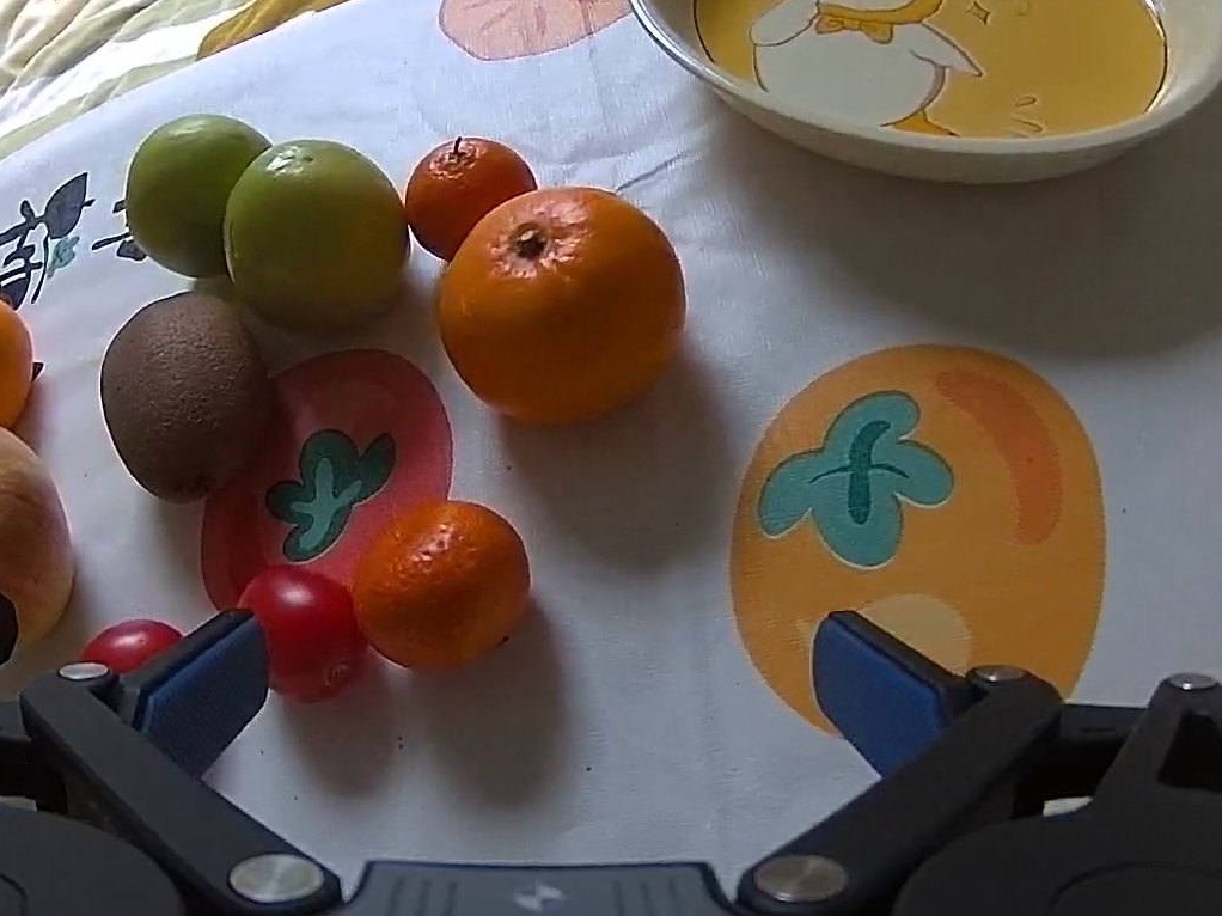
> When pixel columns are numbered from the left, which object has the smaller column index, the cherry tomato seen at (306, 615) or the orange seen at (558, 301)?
The cherry tomato.
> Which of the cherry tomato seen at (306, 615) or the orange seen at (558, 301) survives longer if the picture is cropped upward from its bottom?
The orange.
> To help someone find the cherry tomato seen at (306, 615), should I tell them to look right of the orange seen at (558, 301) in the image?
No.
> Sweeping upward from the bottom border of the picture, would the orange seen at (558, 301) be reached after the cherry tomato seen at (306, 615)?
Yes.
